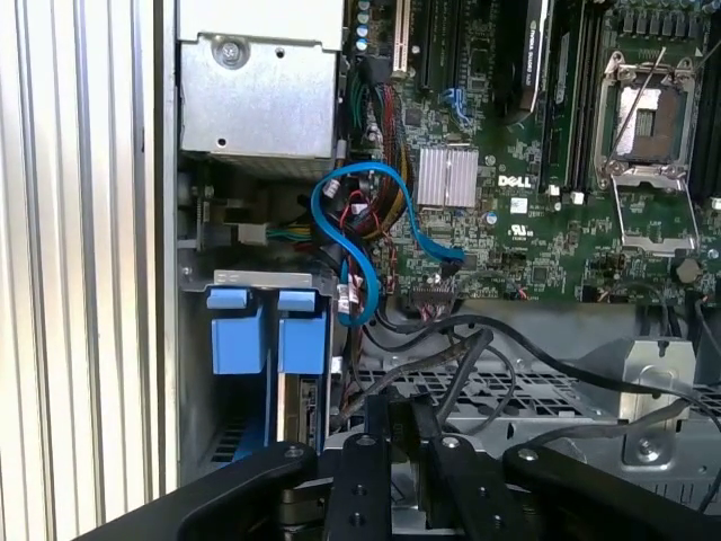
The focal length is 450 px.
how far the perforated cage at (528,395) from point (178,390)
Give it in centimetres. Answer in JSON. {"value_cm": 24.1}
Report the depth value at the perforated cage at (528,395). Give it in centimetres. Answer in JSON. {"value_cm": 32.2}
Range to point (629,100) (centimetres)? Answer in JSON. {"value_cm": 33.6}
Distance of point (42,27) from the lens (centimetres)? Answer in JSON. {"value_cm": 31.7}
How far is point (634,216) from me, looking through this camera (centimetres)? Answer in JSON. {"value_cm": 35.5}
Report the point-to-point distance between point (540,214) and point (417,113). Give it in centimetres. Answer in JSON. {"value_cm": 12.3}
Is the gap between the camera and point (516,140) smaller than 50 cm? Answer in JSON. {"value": true}
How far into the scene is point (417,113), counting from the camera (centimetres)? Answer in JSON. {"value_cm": 32.6}
